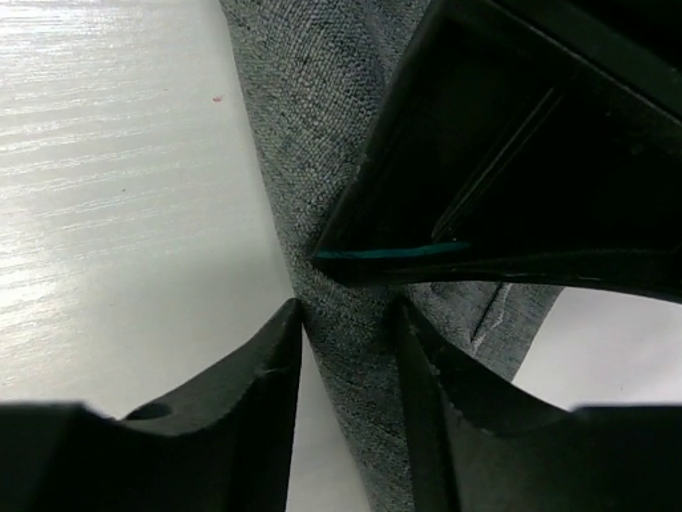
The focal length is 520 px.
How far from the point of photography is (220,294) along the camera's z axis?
0.491ft

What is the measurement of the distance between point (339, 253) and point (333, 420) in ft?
0.230

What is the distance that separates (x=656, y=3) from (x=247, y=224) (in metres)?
0.110

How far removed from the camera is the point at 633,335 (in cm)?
22.5

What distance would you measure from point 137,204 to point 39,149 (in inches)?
1.01

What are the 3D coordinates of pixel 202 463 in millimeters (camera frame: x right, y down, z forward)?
(-14, 20, 52)

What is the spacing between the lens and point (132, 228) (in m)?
0.137

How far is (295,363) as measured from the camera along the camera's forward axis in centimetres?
12.5

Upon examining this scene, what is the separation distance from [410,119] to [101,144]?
8.0 centimetres

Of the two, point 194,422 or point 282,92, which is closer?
point 194,422

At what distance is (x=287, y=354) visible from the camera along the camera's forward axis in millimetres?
112

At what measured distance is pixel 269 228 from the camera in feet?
0.498

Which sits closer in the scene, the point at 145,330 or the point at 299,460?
the point at 145,330

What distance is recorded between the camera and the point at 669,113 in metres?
0.070

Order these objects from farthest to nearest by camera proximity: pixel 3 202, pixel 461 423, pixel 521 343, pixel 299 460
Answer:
pixel 521 343, pixel 299 460, pixel 3 202, pixel 461 423

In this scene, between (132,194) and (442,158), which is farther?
(132,194)

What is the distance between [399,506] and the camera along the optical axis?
168 millimetres

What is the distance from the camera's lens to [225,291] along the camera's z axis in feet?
0.492

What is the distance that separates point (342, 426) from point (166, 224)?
8.3 centimetres

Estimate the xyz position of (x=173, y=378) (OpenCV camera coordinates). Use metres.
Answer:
(-0.047, 0.035, 0.149)

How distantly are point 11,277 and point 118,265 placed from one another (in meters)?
0.024

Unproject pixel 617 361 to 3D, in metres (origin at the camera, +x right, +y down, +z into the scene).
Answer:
(0.121, 0.046, 0.224)

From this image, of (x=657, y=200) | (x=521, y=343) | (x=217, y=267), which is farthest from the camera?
(x=521, y=343)
